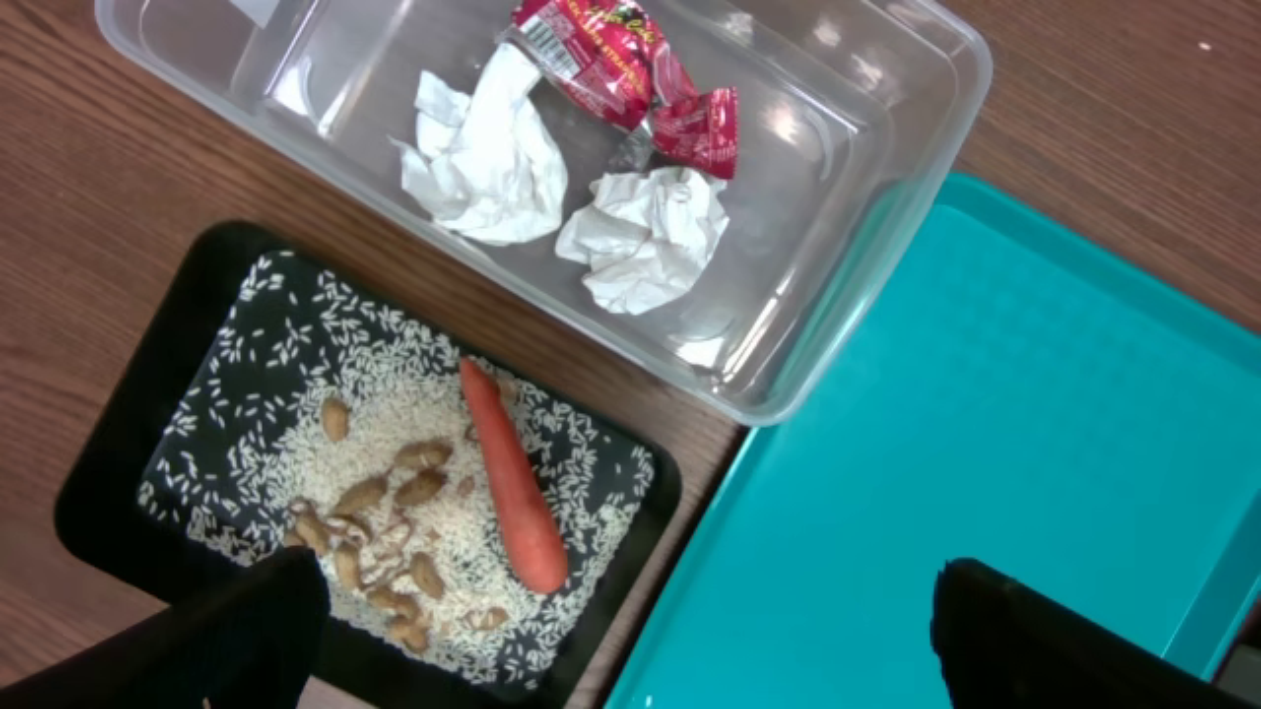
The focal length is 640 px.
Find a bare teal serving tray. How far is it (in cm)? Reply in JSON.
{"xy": [1021, 434], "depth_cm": 36.8}
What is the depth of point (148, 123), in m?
0.340
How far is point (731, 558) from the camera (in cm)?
36.3
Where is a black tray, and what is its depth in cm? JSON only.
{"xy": [132, 548], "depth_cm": 34.4}
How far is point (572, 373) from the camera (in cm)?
35.6
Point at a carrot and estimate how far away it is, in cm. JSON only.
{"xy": [532, 534], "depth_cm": 32.8}
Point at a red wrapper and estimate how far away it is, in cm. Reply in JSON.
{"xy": [594, 40], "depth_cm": 31.7}
